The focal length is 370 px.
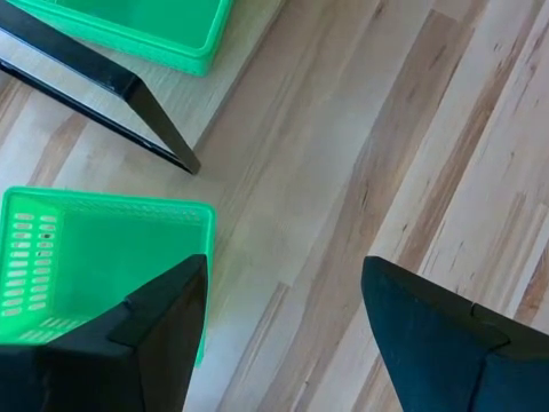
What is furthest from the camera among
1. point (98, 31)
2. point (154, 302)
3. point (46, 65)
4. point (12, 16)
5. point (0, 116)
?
point (0, 116)

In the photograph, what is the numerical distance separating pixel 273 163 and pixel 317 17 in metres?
0.14

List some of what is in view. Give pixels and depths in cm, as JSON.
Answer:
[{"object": "loose green basket", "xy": [95, 269], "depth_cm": 30.4}]

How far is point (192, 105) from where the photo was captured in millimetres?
274

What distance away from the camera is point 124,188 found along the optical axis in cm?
31.3

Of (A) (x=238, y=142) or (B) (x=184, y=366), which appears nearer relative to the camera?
(B) (x=184, y=366)

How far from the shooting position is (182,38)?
27.7 centimetres

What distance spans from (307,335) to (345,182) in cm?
13.3

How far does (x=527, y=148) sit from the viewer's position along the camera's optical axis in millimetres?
328

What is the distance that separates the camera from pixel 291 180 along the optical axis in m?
0.32

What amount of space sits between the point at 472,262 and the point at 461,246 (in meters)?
0.02

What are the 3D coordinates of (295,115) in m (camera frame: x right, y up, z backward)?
(0.018, 0.079, -0.323)

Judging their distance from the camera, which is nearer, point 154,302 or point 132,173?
point 154,302

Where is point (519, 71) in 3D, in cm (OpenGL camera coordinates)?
(21.6, 11.8, -33.3)

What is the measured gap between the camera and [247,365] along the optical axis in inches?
11.94

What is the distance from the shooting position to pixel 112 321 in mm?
65

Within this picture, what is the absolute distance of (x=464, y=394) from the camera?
0.07 meters

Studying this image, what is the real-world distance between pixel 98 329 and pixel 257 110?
0.28 metres
